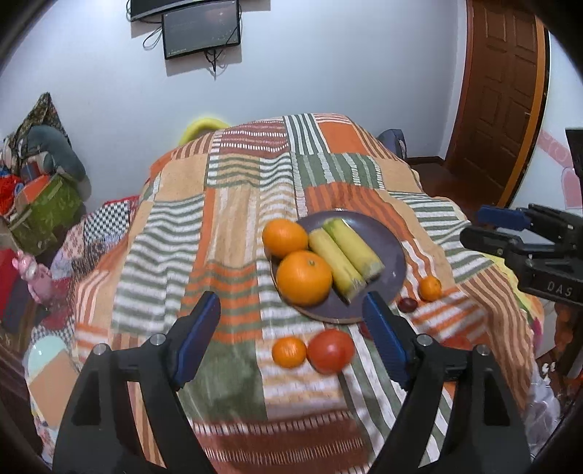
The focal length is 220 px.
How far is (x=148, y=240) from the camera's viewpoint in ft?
1.056

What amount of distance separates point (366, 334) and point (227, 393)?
16.9cm

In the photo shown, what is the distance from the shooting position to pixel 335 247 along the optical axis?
0.297 metres

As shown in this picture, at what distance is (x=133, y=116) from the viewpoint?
0.895m

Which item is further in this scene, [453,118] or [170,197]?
[453,118]

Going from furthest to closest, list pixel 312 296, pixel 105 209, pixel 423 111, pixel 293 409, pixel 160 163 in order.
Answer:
1. pixel 423 111
2. pixel 105 209
3. pixel 160 163
4. pixel 312 296
5. pixel 293 409

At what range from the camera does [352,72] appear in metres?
1.124

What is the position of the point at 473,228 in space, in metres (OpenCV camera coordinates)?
(0.139, -0.005, 0.130)

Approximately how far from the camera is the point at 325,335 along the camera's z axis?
204 millimetres

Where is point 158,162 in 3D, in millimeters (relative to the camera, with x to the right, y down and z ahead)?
(-379, -207, 531)

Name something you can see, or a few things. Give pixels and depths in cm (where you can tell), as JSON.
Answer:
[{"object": "red tomato", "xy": [331, 350], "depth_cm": 19.1}, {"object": "dark purple plate", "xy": [395, 251], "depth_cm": 30.8}, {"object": "wooden door", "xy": [499, 91]}, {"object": "striped bedspread", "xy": [240, 204], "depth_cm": 40.3}]

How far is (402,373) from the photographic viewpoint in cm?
6.4

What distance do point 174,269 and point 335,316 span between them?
235 mm

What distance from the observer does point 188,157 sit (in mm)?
469

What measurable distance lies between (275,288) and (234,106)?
46.61 inches

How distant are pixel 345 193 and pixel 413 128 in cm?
167.2

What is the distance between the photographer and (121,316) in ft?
0.728

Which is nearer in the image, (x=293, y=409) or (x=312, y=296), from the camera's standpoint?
(x=293, y=409)
